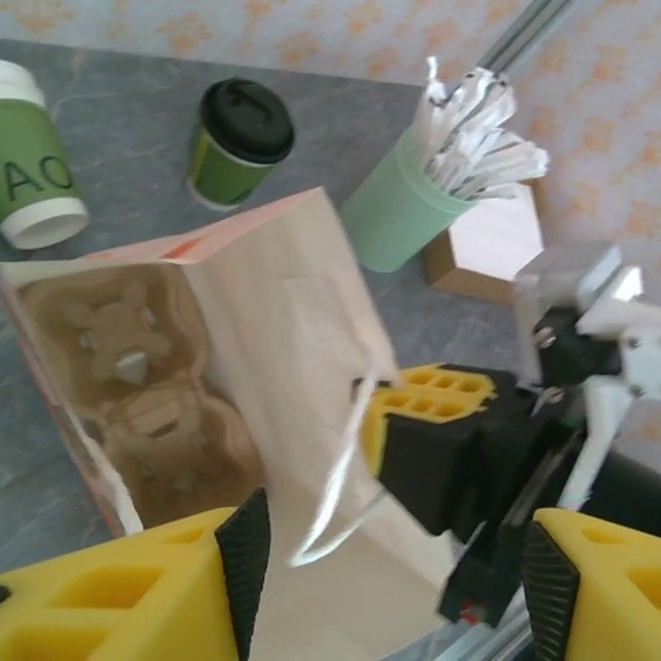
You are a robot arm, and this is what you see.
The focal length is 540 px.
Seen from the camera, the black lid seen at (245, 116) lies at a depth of 48.6 centimetres.
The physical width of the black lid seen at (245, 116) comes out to 8.5 centimetres.
